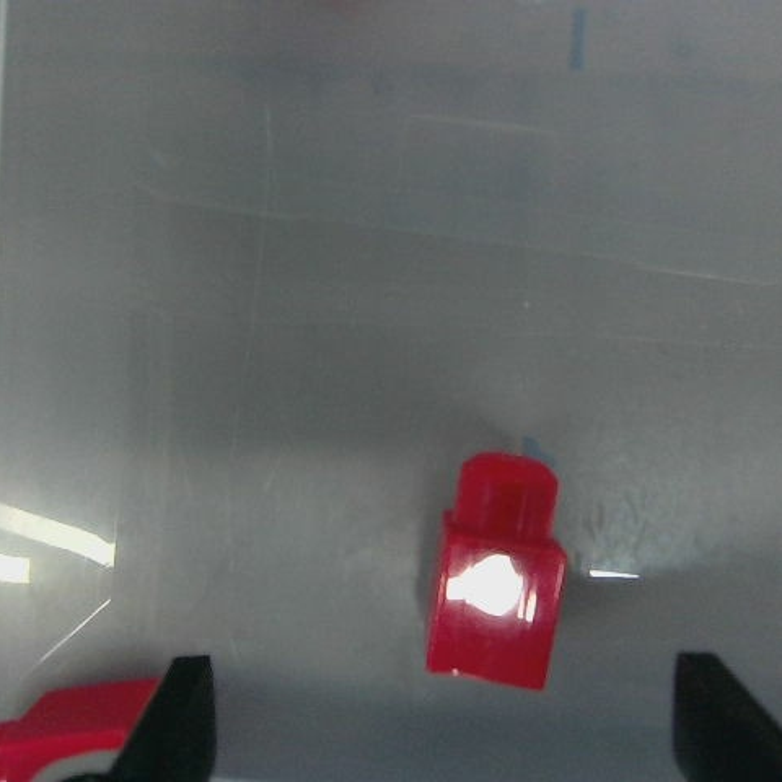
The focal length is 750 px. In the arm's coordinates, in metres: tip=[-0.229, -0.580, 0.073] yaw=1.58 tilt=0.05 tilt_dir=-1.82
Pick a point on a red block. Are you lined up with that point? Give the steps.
Red block: at (502, 562)
Going straight down, the gripper lands at: (442, 602)
Gap right in the picture ≈ 0.015 m
Gap up in the picture ≈ 0.011 m
Picture right, in the arm's axes = (cos(yaw), sin(yaw)) = (cos(1.58), sin(1.58)) = (-0.009, 1.000)
Picture up, in the arm's axes = (-sin(yaw), cos(yaw)) = (-1.000, -0.009)
Move = gap right * picture right + gap up * picture up = 0.015 * (-0.009, 1.000) + 0.011 * (-1.000, -0.009) = (-0.011, 0.015) m
Goal = tip + move = (-0.229, -0.580) + (-0.011, 0.015) = (-0.240, -0.565) m
Distance to move = sqrt((-0.011)^2 + 0.015^2) = 0.019 m
Lined up (within 0.02 m)? 0.019 < 0.02, so yes
